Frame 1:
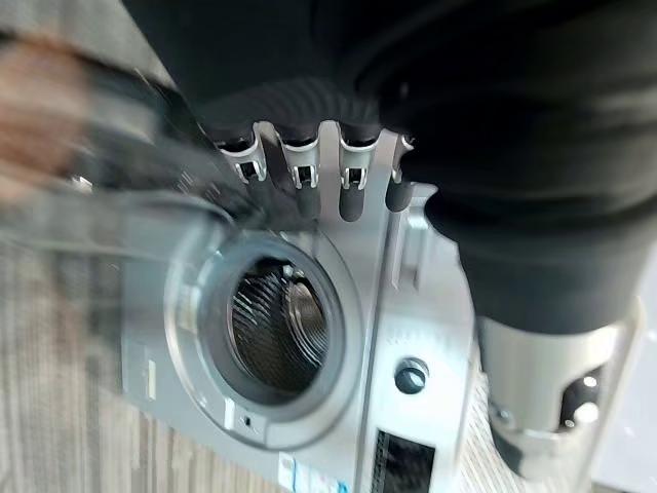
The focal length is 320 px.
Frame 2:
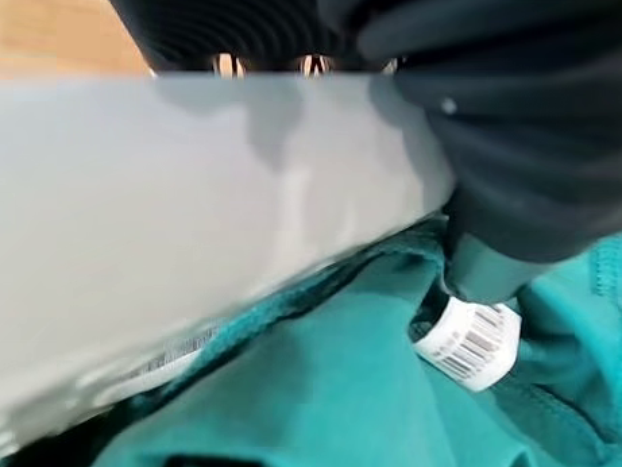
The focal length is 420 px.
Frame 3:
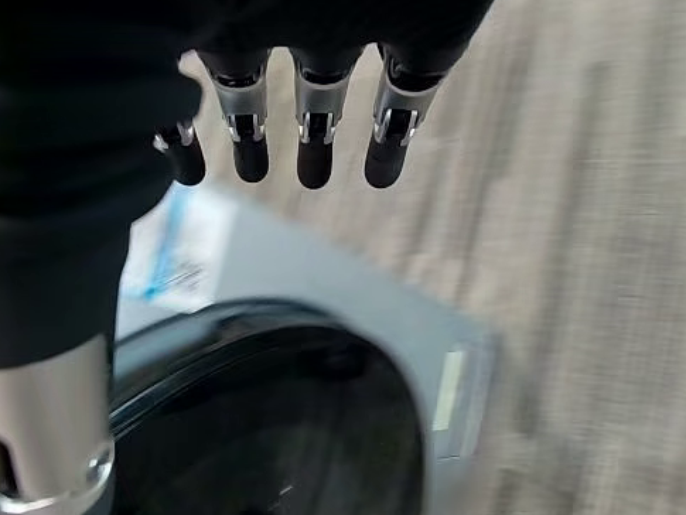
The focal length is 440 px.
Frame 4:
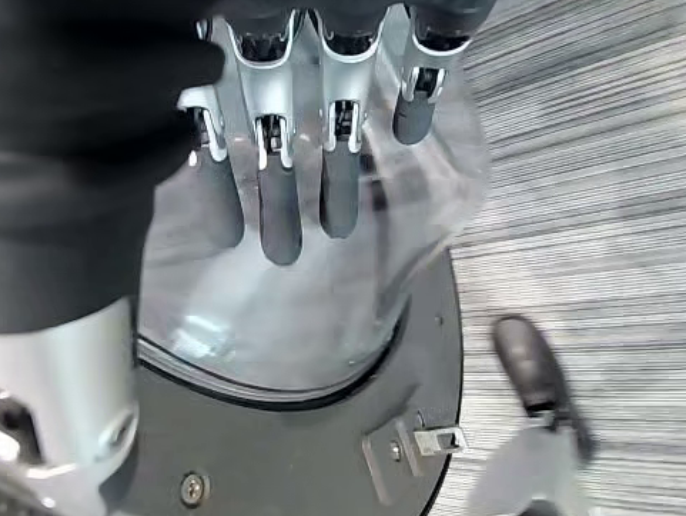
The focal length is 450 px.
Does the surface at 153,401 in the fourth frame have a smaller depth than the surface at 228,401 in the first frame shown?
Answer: Yep
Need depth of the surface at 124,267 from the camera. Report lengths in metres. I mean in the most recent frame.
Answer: 0.058
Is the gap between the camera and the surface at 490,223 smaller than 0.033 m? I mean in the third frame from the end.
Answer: Nope
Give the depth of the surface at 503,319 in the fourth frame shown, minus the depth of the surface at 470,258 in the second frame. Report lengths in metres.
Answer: 0.540
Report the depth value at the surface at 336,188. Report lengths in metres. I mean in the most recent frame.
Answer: 0.154
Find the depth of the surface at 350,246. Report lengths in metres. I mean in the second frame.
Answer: 0.075
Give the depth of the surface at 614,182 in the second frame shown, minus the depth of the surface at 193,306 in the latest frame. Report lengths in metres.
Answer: -0.110
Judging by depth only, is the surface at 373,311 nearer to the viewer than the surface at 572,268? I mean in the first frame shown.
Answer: Nope
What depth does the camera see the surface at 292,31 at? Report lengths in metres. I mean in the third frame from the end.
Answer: 0.072
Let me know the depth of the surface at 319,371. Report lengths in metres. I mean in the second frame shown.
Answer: 0.074
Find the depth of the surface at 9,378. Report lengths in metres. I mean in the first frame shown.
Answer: 0.603
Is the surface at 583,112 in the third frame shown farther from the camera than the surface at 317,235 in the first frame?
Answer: Yep
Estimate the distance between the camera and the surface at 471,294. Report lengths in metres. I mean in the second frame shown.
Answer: 0.097
